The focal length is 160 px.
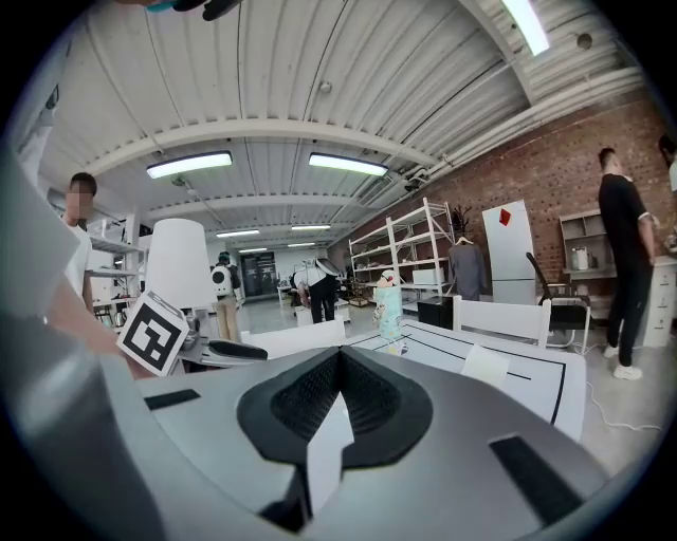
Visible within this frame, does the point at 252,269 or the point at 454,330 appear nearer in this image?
the point at 454,330

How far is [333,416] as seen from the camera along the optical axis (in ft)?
0.712

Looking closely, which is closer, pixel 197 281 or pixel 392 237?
pixel 197 281

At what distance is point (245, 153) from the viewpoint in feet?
6.011

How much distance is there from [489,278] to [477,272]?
18.79 inches

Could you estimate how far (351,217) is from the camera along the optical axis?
5.171 meters

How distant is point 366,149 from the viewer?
2183 mm

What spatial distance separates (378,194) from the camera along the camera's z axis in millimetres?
3321

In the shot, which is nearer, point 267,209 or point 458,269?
point 458,269

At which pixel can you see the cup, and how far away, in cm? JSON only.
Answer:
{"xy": [389, 313], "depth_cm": 47.9}

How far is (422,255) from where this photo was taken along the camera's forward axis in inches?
125.28

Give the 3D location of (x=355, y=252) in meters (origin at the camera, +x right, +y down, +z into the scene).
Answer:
(0.458, -0.581, 5.261)

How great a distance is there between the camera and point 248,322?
12.242 ft

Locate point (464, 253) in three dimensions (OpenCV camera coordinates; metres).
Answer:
(1.705, -0.228, 1.896)

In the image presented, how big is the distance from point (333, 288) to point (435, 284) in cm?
164.1

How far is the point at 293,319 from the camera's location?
3799 millimetres

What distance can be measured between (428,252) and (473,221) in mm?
1080

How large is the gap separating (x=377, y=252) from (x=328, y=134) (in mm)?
2822
